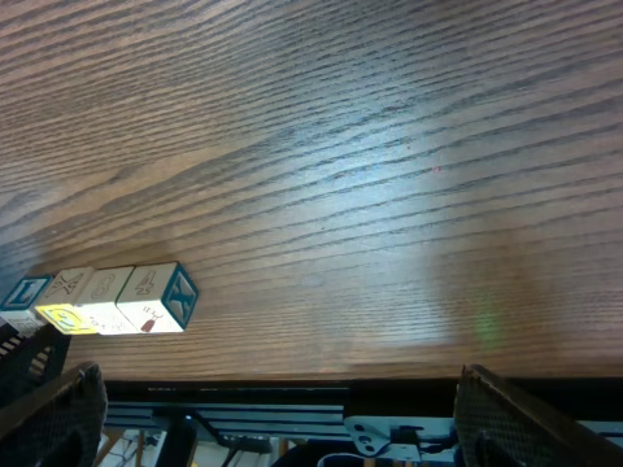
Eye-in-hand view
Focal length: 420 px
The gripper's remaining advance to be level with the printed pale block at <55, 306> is 5.4 inches.
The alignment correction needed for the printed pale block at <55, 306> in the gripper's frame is 5.3 inches to the left and 2.9 inches down.
